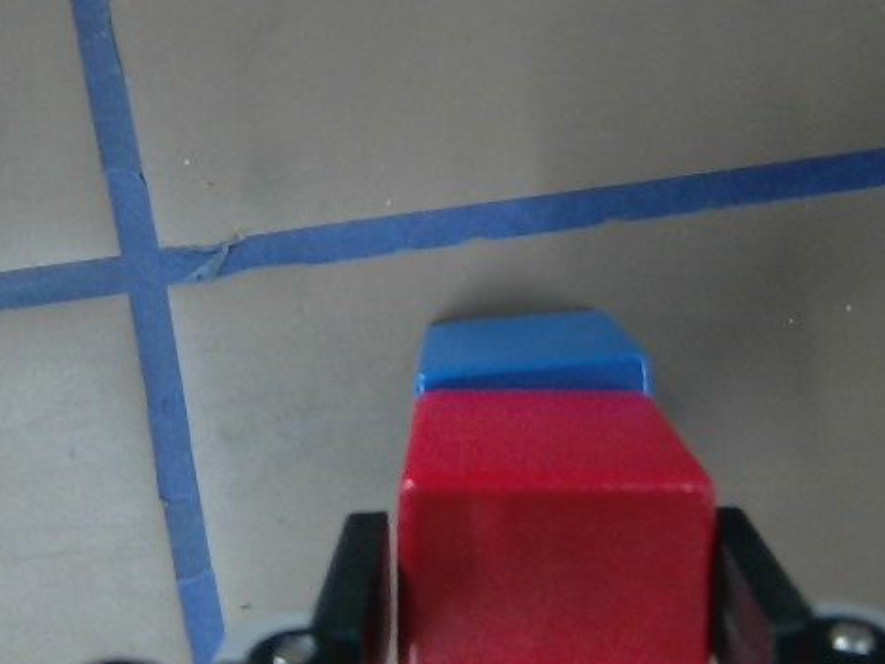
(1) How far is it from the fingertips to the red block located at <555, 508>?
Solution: about 2.1 cm
